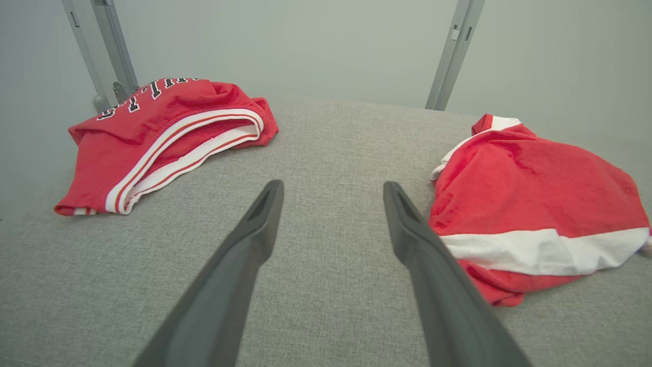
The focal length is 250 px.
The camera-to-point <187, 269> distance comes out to 7.7in.
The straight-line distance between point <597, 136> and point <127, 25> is 48.8in.
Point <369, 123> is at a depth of 15.6in.
